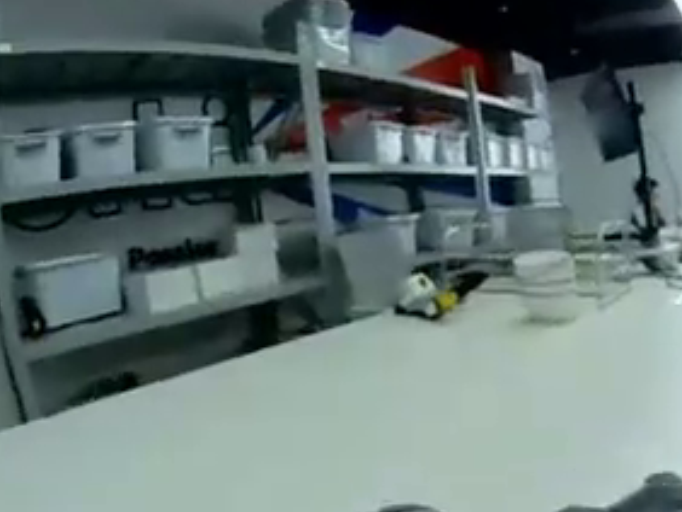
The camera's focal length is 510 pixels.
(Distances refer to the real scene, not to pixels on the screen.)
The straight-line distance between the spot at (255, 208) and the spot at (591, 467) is 2.66m.
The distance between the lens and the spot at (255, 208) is 2.91m.
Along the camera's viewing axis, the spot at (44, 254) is 2.12m out.
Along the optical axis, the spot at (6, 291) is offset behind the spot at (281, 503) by 1.09m.
